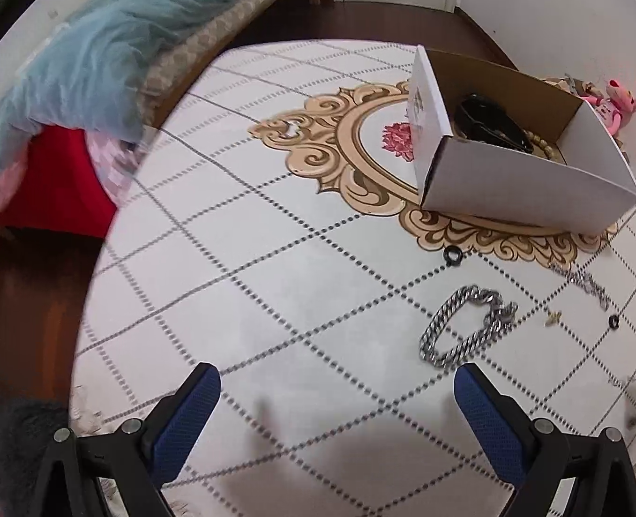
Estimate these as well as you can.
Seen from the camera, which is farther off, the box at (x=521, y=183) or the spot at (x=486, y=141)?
The spot at (x=486, y=141).

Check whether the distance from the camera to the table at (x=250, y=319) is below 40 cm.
Yes.

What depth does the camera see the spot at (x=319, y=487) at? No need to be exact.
About 0.12 m.

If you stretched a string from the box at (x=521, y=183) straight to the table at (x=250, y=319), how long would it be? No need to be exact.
About 0.19 m.

